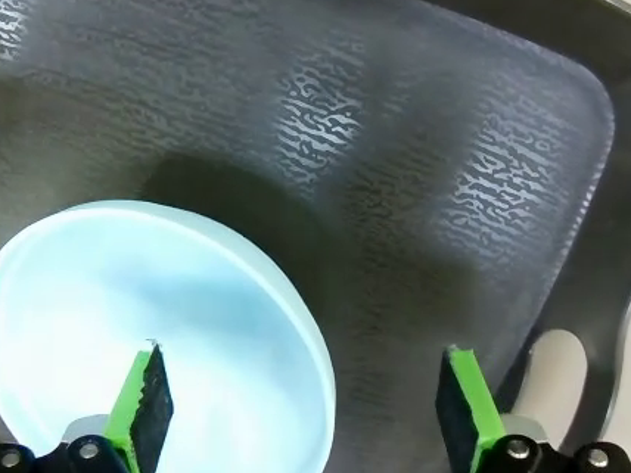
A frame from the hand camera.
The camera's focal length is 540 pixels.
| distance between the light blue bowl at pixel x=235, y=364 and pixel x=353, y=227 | 57 mm |
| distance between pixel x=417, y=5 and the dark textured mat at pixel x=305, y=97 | 44 mm |
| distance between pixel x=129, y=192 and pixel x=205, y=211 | 30 mm |
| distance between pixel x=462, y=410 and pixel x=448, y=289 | 61 mm |
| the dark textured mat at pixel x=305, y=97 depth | 160 mm |
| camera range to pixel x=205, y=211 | 179 mm |
